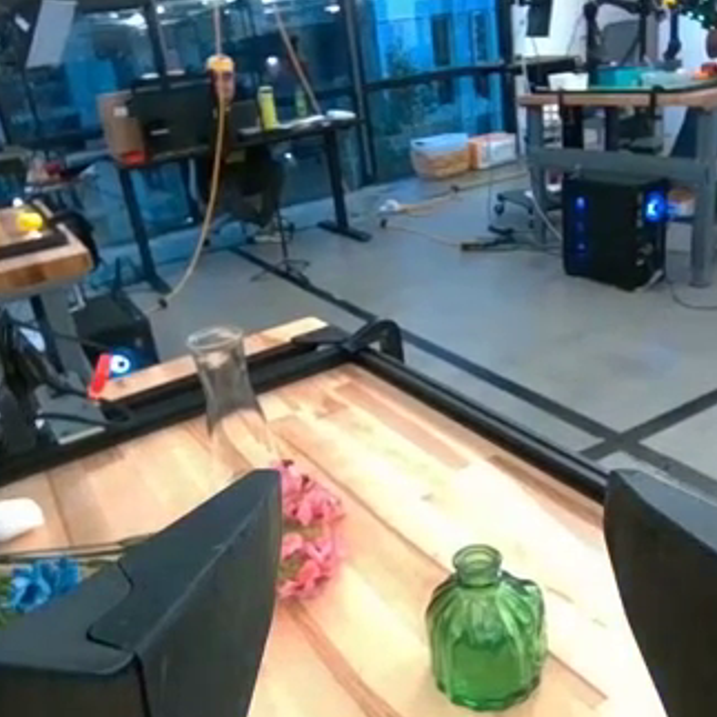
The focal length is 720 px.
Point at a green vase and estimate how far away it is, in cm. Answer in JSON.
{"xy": [489, 604], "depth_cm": 37.5}
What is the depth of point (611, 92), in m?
2.939
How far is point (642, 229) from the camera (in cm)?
326.4
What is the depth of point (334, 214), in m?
4.913
